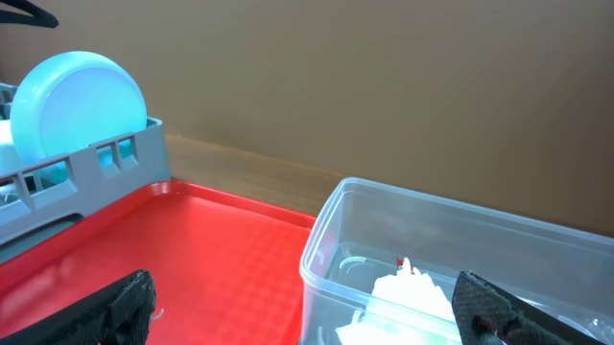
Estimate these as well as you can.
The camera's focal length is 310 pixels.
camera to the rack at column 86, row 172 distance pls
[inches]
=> Roughly 14.6 in
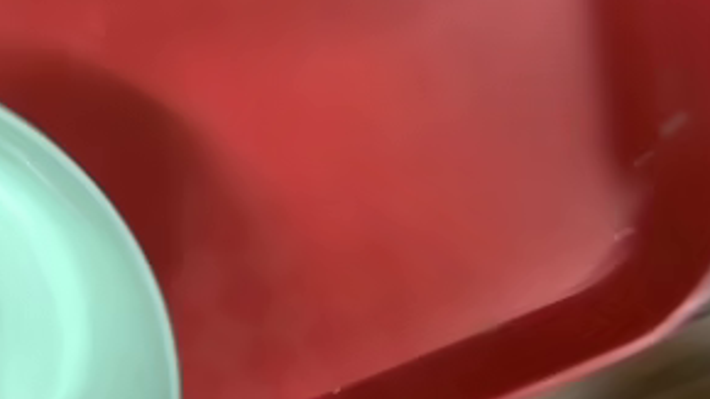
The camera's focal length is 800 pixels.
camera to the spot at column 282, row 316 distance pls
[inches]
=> Roughly 7.5 in
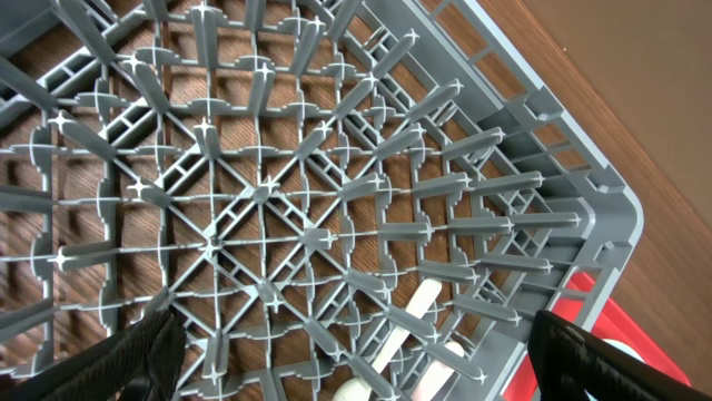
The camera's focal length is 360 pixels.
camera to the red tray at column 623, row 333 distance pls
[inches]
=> Roughly 17.1 in
